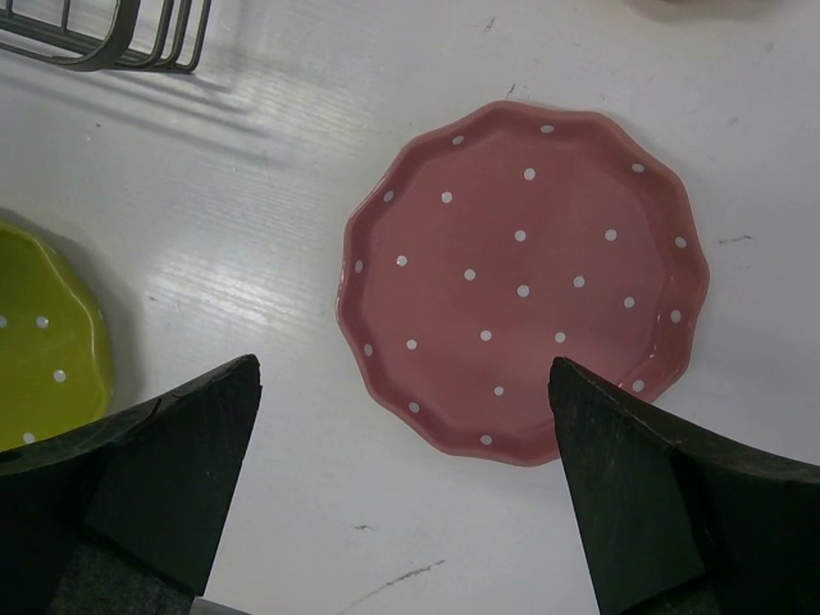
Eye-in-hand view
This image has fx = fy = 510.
Suppose you stand behind the camera facing the same way. Which shoulder, left or right, is the yellow-green plate at <55, 351> closer to?
a: right
b: left
b
To centre the yellow-green plate at <55, 351> in view, should the wrist camera pan right or left?
a: left
b: right
a
